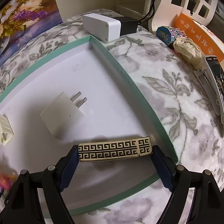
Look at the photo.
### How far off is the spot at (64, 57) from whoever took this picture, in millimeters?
Roughly 165 mm from the viewpoint.

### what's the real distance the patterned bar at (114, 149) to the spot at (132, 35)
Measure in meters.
I get 0.238 m.

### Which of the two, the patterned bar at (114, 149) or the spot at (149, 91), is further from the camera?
The spot at (149, 91) is deeper.

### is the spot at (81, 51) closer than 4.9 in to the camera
no

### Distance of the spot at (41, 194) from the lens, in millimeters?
It's about 96 mm away.

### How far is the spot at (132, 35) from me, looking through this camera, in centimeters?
Maybe 19.6 cm.

